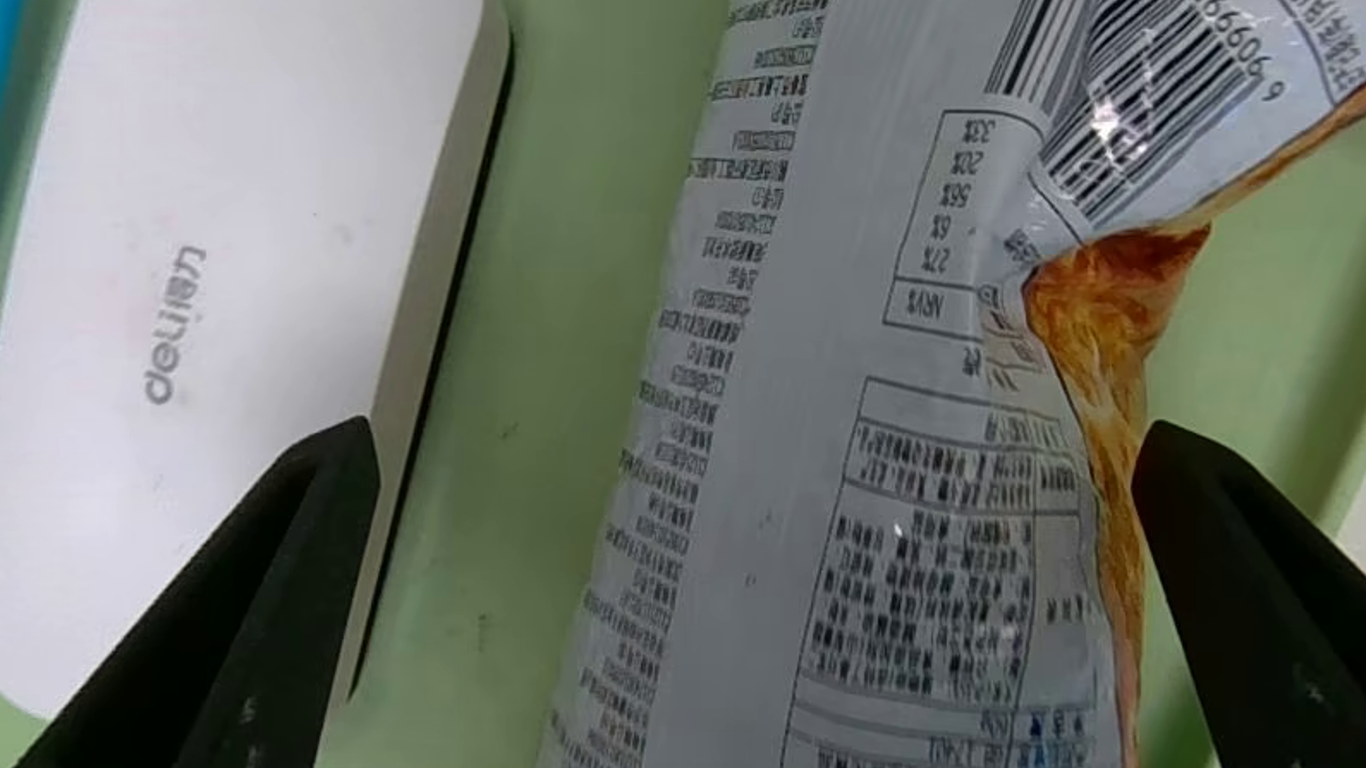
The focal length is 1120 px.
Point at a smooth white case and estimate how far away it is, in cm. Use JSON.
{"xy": [275, 86], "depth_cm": 15.4}
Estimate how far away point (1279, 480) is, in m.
0.161
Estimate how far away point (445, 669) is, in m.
0.185
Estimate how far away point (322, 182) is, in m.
0.153
